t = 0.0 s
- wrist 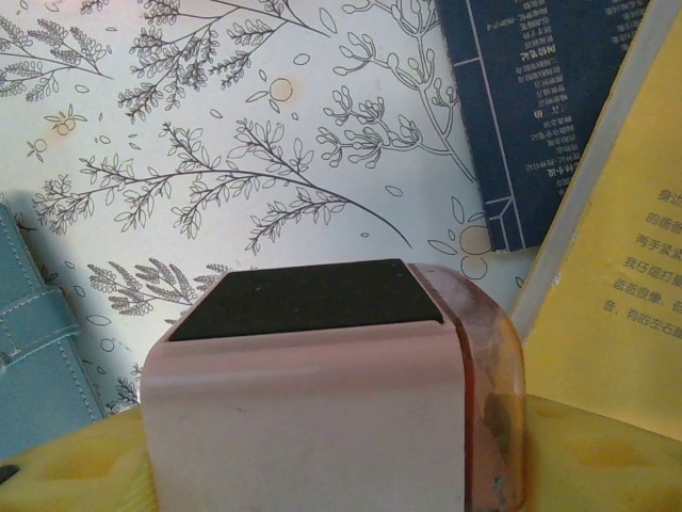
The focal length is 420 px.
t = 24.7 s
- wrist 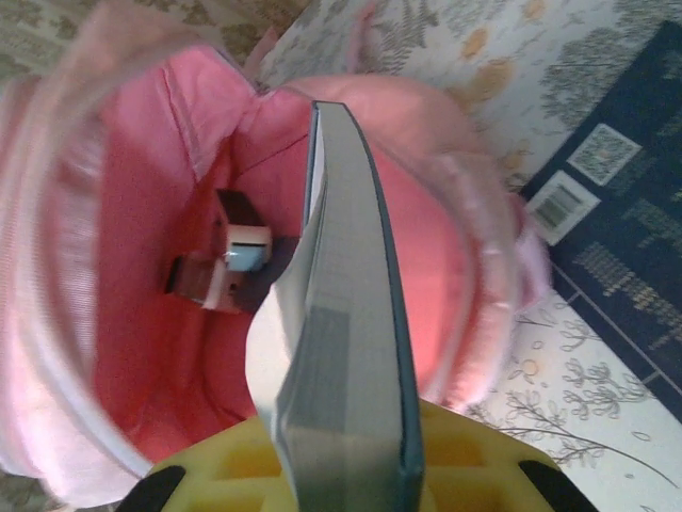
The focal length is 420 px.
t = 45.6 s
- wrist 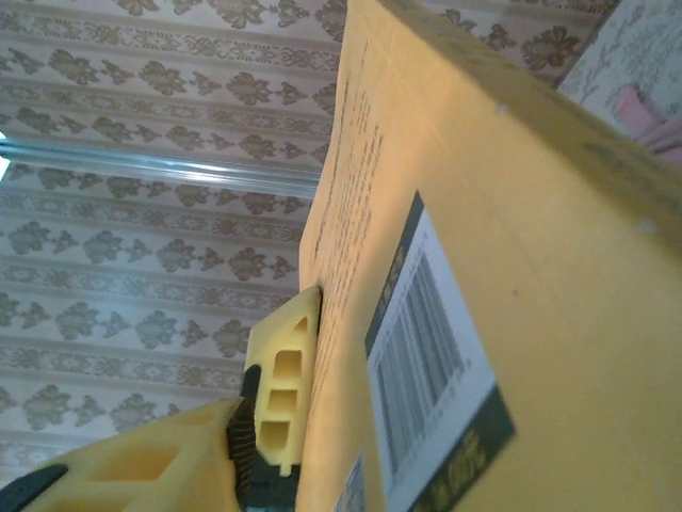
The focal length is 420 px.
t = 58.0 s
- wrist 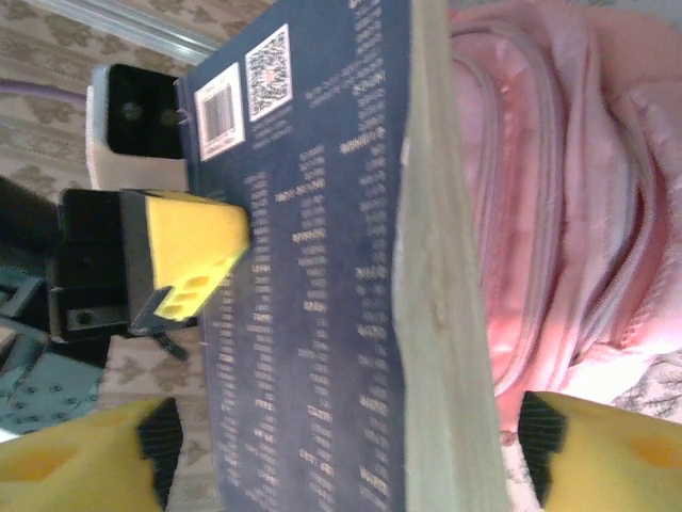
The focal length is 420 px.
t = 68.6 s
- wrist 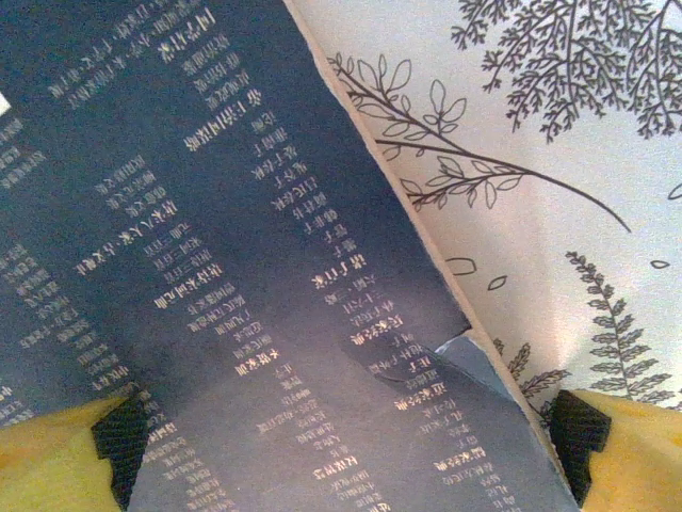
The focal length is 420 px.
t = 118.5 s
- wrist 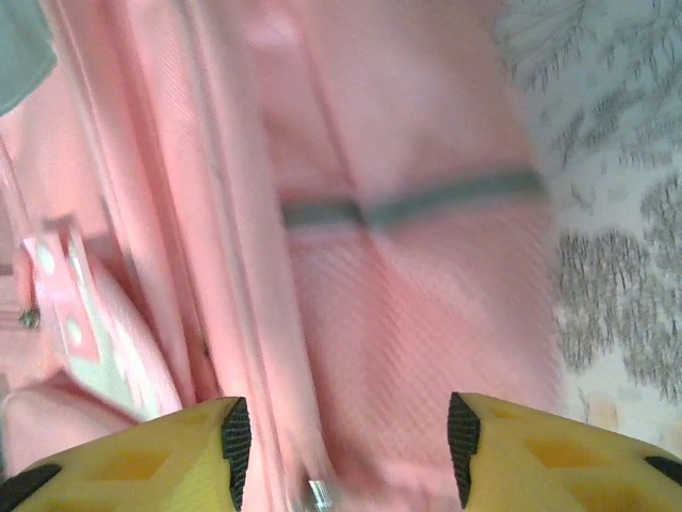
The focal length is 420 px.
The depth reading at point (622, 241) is 16.2 centimetres.
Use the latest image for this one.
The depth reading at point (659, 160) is 15.4 centimetres.
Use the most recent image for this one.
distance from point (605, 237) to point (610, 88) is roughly 5.8 centimetres
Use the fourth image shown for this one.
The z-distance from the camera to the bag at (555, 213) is 22.1 centimetres.
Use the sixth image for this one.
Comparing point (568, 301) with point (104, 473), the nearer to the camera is point (104, 473).
